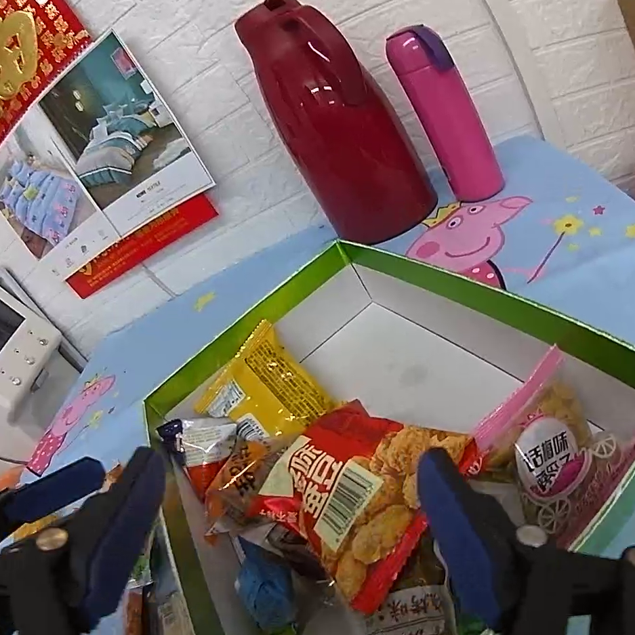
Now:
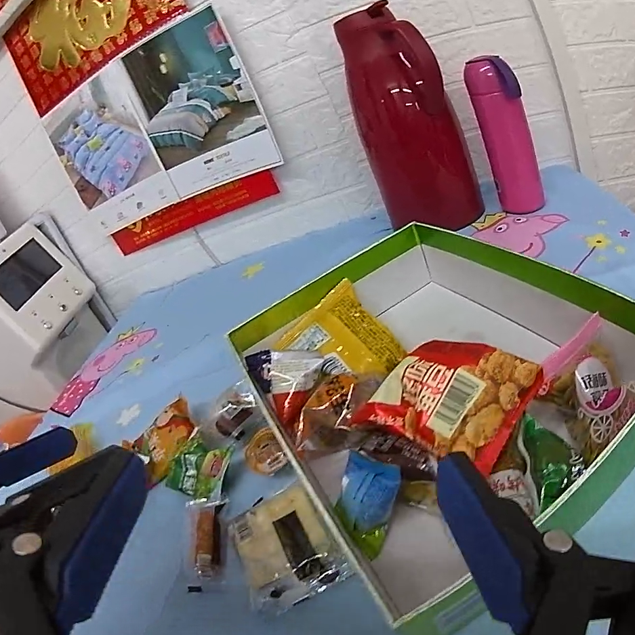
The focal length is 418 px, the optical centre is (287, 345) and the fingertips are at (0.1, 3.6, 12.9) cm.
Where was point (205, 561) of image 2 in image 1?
out of view
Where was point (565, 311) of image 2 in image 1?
[519, 340]
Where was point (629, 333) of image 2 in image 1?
[597, 370]
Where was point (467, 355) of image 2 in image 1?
[363, 438]
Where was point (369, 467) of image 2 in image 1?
[256, 573]
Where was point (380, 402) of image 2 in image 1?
[270, 495]
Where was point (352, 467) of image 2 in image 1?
[243, 569]
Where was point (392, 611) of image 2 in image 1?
out of view
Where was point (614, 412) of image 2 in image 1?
[573, 493]
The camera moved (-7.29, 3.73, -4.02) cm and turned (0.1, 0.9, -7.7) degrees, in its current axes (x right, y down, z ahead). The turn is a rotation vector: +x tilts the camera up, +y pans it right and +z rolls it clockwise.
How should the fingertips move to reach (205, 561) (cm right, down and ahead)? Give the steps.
Match in image 1: out of view, so can't triangulate
Depth by eye ≈ 24.2 cm
Right of the camera ≈ -5.4 cm
Down from the camera ≈ 14.0 cm
Offset = (right, down, depth) − fingertips = (-5.4, 14.0, 24.2) − (0.1, 3.6, 12.9) = (-5.5, 10.4, 11.3) cm
Is that point where the fingertips would close? no
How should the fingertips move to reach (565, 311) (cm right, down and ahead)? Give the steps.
Match in image 1: (519, 340)
Lens distortion: too large to triangulate
Depth by eye ≈ 24.1 cm
Right of the camera ≈ 19.1 cm
Down from the camera ≈ -2.4 cm
Offset = (right, down, depth) − fingertips = (19.1, -2.4, 24.1) − (0.1, 3.6, 12.9) = (19.0, -6.0, 11.2) cm
Is that point where the fingertips would close? no
